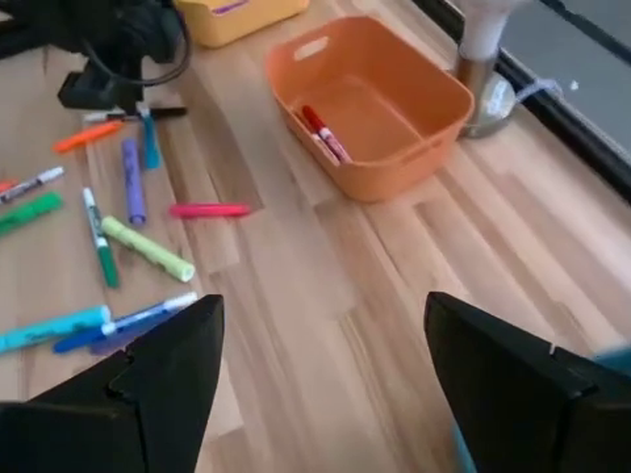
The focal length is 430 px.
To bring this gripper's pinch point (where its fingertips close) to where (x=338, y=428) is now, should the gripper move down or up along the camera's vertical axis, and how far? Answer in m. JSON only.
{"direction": "down", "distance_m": 0.131}

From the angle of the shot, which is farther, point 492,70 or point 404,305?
point 492,70

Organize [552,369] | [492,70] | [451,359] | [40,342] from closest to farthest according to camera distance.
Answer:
[552,369] < [451,359] < [40,342] < [492,70]

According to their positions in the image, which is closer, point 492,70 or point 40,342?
point 40,342

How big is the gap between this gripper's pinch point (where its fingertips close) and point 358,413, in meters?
0.260

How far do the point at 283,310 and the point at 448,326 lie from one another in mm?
301

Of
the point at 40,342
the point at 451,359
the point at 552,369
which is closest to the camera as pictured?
the point at 552,369

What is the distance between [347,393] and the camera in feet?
1.136

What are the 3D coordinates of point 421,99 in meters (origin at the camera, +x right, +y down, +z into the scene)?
(0.113, -0.148, 0.466)

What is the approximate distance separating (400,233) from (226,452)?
248 mm

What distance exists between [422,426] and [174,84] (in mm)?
502

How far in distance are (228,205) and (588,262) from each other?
34.3cm

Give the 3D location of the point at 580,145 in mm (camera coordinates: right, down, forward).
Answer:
(272, -94, 454)

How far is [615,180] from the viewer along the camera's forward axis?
43.0cm

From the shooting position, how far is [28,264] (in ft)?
1.403

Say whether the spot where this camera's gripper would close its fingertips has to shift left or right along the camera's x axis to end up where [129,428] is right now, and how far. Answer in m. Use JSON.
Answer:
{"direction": "left", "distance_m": 0.029}

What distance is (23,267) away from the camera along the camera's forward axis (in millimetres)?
426

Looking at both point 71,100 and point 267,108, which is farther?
point 267,108

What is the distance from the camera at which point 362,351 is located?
364 millimetres

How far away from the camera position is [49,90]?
57.9cm

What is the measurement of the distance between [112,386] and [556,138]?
519mm

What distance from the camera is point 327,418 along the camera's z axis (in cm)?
33.7

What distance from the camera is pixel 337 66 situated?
1.689 feet

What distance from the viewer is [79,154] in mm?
507

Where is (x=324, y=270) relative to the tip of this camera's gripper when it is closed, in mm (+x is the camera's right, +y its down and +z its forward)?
(3, 13, 296)

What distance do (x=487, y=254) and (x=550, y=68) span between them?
1.704 metres

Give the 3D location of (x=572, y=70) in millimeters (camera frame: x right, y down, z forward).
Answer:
(1015, -659, 1743)
